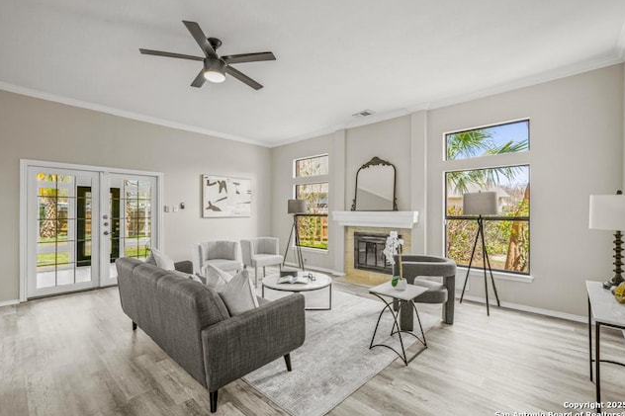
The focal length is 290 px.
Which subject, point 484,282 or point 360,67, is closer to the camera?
point 360,67

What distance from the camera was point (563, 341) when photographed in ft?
9.37

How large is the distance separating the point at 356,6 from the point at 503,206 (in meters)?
3.18

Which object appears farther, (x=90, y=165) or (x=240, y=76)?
(x=90, y=165)

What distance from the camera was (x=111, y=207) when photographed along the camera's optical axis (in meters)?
4.75

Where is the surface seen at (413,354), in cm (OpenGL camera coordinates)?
(92, -132, -260)

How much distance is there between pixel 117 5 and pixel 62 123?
2.89 metres

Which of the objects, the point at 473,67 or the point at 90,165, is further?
the point at 90,165

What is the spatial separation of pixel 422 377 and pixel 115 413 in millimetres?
2165

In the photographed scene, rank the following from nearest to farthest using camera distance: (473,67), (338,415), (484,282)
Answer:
(338,415), (473,67), (484,282)

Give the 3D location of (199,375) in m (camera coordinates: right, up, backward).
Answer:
(-0.73, -1.08, -1.86)

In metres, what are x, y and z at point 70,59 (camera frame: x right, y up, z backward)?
(-2.65, 1.63, -3.18)

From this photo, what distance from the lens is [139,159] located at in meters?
5.03

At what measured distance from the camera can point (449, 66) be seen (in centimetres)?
334

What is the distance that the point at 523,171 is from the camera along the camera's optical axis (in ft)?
12.4

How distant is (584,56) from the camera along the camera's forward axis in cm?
315

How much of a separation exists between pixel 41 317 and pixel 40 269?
1083 millimetres

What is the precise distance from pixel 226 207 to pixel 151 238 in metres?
1.57

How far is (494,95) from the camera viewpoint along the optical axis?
3947 mm

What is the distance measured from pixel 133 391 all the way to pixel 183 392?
1.19 ft

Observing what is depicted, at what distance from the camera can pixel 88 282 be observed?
4.57m

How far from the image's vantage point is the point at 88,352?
264 cm

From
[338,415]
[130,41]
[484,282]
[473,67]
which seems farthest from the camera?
[484,282]
